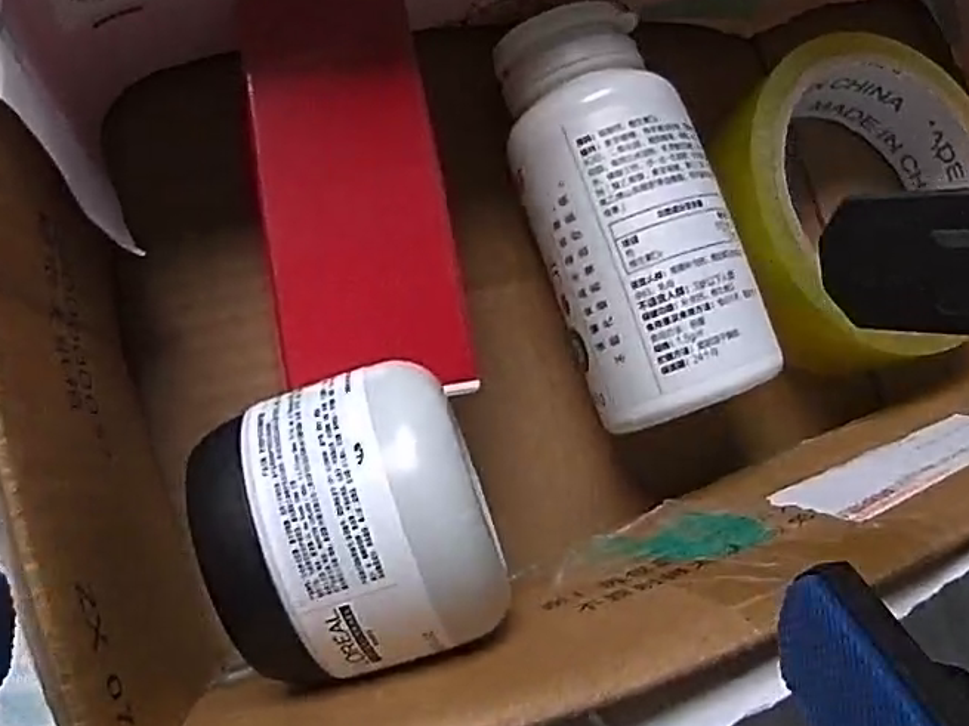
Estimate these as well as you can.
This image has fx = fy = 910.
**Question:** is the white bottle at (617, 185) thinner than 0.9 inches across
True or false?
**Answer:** false

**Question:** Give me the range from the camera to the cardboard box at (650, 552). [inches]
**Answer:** about 7.5 inches

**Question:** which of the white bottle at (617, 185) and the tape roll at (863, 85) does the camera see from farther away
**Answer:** the tape roll

